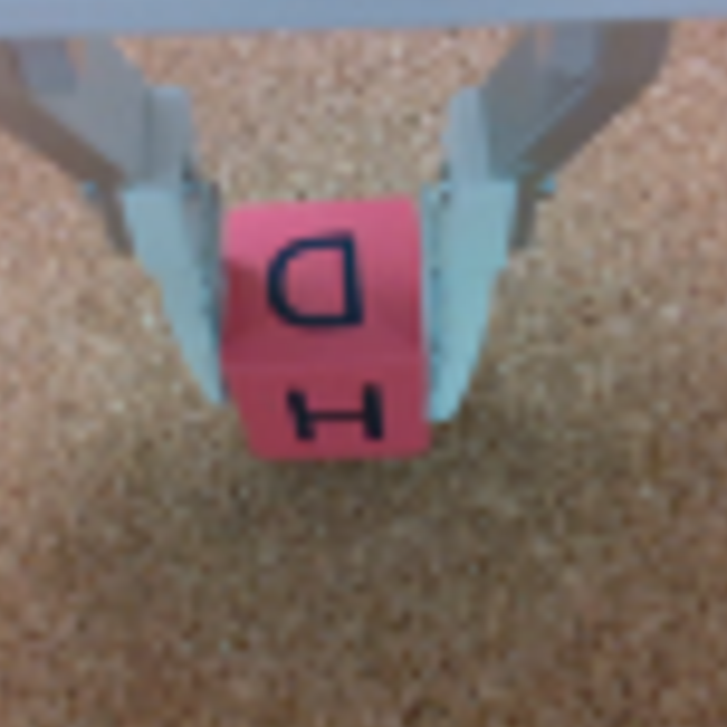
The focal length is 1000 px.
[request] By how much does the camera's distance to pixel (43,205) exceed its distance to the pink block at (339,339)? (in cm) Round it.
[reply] Approximately 7 centimeters
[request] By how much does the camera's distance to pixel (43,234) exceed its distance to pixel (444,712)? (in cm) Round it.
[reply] Approximately 6 centimeters
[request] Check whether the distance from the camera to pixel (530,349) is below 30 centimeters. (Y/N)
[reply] Y
